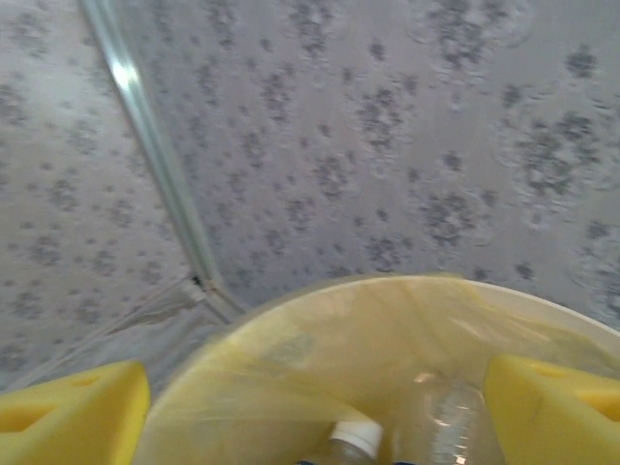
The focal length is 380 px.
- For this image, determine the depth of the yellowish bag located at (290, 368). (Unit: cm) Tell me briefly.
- The yellowish bag located at (290, 368) appears at a camera distance of 22.7 cm.
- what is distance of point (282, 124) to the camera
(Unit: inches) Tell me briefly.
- The range from the camera to point (282, 124) is 14.0 in.
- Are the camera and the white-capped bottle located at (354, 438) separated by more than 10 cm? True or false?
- true
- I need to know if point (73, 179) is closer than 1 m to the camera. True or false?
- true
